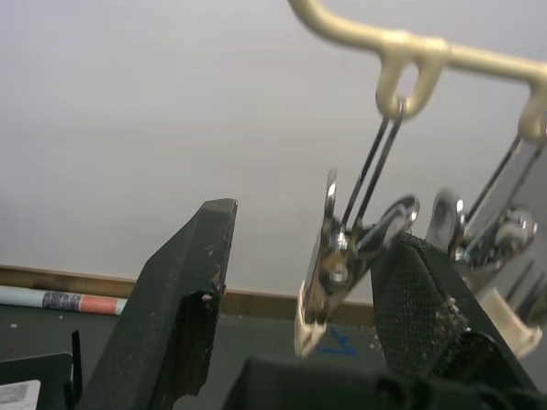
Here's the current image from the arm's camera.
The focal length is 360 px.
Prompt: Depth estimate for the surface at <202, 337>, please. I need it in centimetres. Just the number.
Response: 6.8

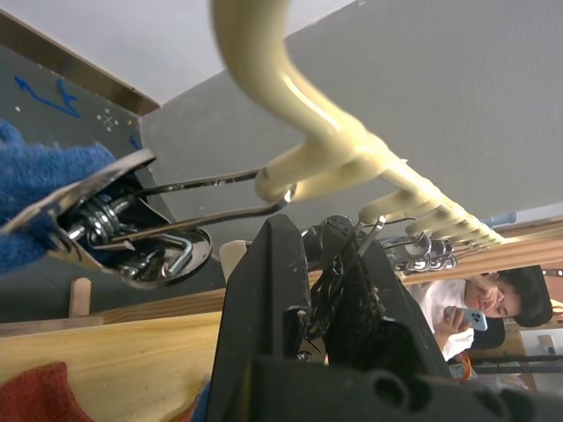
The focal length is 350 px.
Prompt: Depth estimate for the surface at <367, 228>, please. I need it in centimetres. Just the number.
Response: 10.0

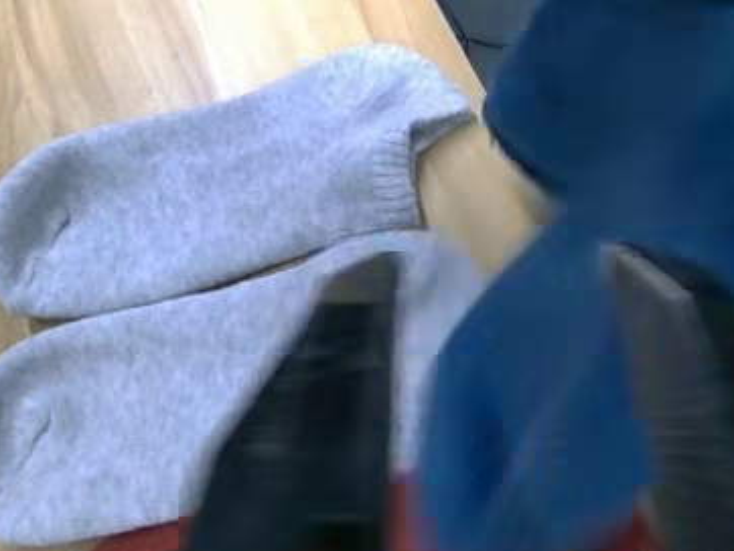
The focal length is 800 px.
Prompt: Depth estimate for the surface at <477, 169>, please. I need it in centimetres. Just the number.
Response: 30.3

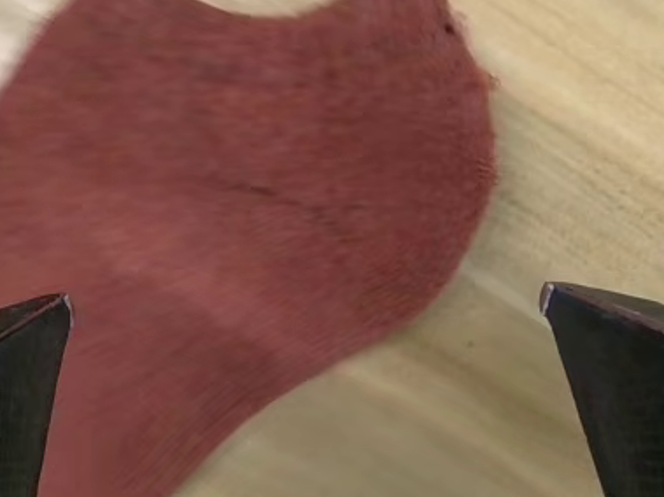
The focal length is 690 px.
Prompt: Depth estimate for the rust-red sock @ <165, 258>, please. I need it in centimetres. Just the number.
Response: 13.4

